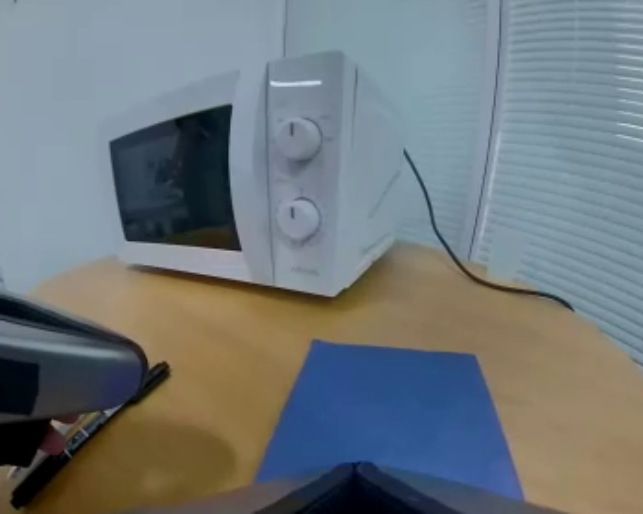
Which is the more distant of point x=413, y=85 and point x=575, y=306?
point x=413, y=85
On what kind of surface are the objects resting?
The objects are resting on a light brown table with a wood-like finish.
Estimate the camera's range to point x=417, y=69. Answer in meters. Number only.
0.696
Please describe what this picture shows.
A white microwave oven with two dials stands on a wooden-coloured table behind a flat blue rectangular item, with a black marker-like object at the left and parts of a gripper visible at the edges.
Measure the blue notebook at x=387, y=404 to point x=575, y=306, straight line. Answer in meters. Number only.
0.503
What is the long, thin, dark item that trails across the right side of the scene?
A power cord
